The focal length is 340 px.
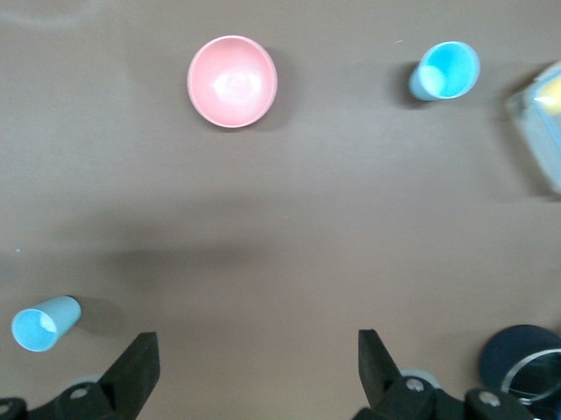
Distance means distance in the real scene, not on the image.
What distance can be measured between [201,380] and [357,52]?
2.157 ft

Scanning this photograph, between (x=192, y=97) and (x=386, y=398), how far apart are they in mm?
508

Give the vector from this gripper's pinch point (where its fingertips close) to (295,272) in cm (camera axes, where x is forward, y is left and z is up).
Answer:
(44.5, -3.4, -5.0)

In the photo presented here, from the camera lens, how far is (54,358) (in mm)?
671

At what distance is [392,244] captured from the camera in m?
0.589

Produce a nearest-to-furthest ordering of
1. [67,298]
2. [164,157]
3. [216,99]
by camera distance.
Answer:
[216,99]
[164,157]
[67,298]

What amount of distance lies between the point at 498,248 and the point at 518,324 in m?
0.148

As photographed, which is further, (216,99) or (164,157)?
(164,157)

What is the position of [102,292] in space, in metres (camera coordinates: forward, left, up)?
(0.640, 0.343, -0.155)

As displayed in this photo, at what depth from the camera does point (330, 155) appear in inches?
22.50

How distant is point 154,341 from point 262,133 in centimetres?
46.7

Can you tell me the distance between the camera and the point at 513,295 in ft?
1.934

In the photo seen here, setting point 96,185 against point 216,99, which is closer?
point 216,99

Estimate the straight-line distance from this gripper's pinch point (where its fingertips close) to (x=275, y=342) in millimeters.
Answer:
505

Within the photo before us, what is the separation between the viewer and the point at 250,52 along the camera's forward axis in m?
0.522

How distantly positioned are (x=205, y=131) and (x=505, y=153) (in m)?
0.500

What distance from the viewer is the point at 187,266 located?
2.035ft

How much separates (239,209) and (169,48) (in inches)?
11.54

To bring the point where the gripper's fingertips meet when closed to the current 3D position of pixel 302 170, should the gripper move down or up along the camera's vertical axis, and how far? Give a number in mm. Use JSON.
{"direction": "up", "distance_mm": 130}

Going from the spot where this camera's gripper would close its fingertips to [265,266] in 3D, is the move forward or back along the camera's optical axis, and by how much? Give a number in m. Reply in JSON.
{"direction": "forward", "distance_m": 0.447}

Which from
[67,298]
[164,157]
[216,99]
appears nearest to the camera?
[216,99]

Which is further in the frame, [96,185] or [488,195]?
[96,185]

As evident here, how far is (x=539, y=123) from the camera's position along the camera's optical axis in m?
0.484

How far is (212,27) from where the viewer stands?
55.1cm

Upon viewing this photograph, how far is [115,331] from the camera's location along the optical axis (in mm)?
651

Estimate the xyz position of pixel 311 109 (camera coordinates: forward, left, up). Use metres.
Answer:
(0.562, -0.048, 0.169)

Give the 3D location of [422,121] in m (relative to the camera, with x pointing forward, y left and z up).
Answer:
(0.553, -0.230, 0.148)
